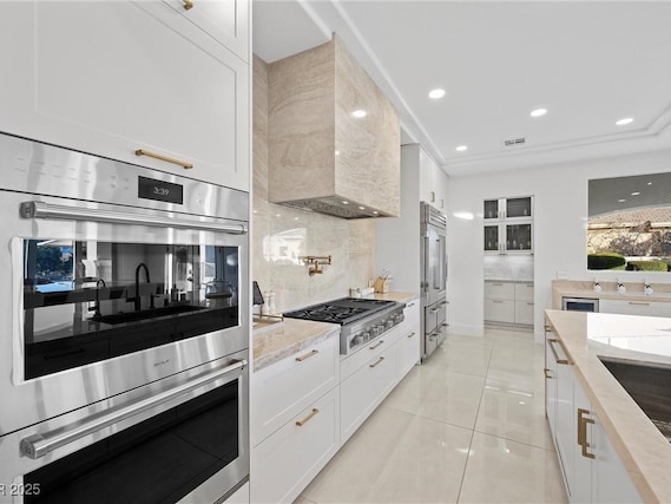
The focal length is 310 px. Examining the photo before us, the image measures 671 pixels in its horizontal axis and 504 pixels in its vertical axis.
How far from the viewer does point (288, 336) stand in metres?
1.68

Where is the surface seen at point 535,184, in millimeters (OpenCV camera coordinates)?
(3176, -1062, 4730)

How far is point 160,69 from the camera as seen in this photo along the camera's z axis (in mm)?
1014

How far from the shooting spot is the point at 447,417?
8.22 feet

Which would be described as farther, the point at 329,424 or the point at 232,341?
the point at 329,424

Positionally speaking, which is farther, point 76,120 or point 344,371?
point 344,371

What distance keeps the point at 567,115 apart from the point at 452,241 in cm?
250

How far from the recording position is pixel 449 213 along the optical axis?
5.34m

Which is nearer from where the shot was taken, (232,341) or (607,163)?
(232,341)

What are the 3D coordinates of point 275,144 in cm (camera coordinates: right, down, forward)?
(-43, -78, 227)

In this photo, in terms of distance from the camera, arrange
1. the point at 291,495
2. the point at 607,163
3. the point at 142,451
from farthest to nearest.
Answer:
1. the point at 607,163
2. the point at 291,495
3. the point at 142,451

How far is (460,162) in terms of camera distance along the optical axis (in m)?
4.64

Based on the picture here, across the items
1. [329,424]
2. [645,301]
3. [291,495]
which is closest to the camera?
[291,495]

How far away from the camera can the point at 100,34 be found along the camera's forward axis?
0.88 meters

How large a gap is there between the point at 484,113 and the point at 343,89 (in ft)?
6.12

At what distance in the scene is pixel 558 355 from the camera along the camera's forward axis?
171 centimetres

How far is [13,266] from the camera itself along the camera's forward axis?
74cm

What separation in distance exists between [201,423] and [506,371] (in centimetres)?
348

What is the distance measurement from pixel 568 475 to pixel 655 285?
13.3ft

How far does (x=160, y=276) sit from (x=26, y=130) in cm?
49

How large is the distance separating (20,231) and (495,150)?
188 inches

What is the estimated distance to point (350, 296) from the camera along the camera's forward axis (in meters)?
3.26

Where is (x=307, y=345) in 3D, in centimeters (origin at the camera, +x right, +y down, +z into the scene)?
(-15, 49, 165)
